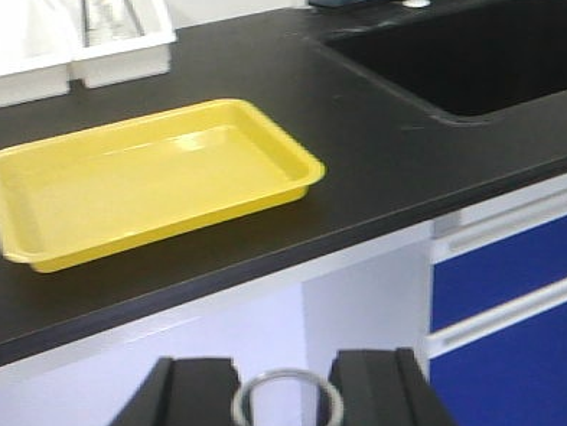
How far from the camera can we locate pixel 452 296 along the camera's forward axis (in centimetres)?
87.6

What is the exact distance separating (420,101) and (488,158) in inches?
6.97

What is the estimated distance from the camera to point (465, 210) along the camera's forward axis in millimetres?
804

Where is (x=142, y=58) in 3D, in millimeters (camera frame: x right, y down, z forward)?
(-216, -237, 1095)

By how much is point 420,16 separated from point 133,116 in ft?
1.939

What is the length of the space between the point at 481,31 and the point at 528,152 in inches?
23.75

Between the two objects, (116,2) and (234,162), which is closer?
(234,162)

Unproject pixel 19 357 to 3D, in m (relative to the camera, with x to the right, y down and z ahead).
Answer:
(-0.225, 0.123, 0.605)

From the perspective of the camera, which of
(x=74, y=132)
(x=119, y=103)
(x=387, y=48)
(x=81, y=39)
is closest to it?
(x=74, y=132)

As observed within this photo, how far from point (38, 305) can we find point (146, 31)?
2.087 ft

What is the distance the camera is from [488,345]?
0.954 m

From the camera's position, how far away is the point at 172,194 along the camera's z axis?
794 millimetres

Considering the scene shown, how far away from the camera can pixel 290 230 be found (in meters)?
0.721

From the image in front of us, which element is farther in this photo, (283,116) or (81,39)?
(81,39)

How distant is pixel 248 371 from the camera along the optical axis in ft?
3.982

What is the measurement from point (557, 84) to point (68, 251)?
107.8 cm

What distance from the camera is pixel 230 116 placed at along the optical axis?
3.048ft

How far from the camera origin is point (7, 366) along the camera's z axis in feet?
1.979

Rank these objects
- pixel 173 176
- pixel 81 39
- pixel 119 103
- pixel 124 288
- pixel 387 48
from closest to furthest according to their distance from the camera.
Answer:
pixel 124 288 < pixel 173 176 < pixel 119 103 < pixel 81 39 < pixel 387 48

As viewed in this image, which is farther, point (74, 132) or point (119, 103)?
point (119, 103)

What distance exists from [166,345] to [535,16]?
0.938m

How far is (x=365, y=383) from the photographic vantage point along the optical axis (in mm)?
107

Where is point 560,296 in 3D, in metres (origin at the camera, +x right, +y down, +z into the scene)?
(0.381, 0.115, 0.979)
